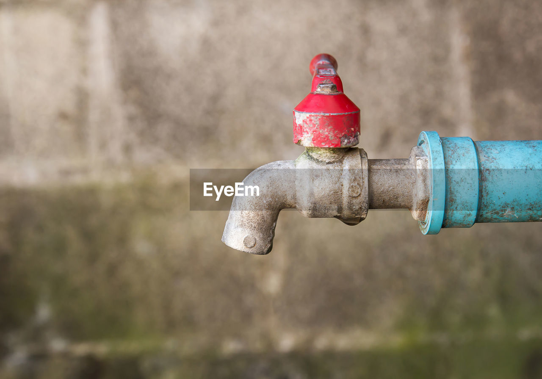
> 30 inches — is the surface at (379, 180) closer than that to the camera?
Yes.
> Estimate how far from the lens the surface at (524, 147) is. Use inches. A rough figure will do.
It's roughly 12 inches from the lens.
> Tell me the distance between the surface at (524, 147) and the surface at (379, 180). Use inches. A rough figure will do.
3 inches
